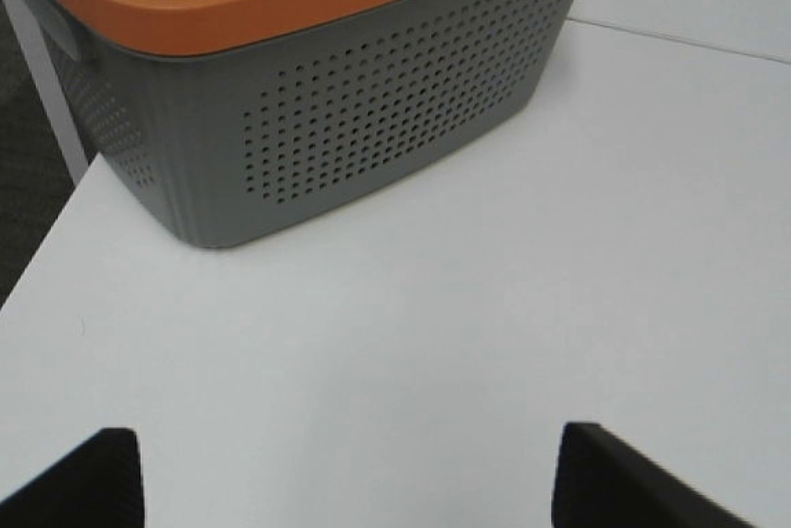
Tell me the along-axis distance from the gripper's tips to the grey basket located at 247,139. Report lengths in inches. The grey basket located at 247,139: 11.3in.
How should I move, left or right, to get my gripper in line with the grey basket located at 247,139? Left.
